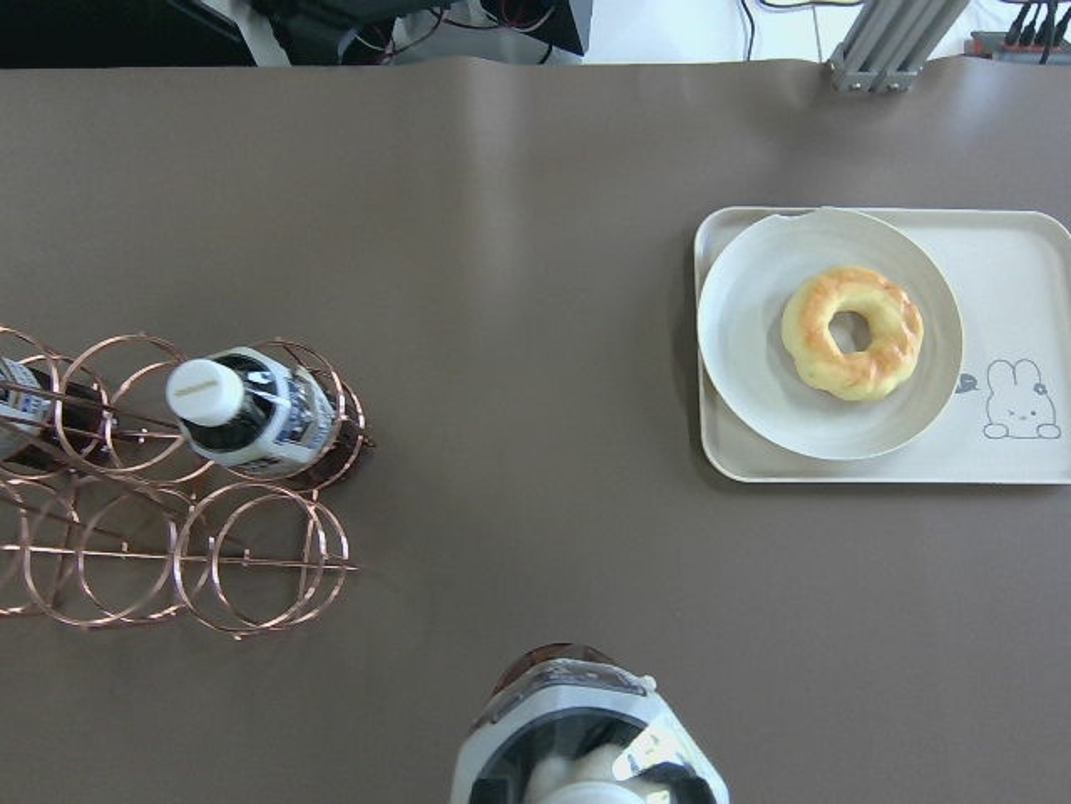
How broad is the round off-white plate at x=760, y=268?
about 20 centimeters

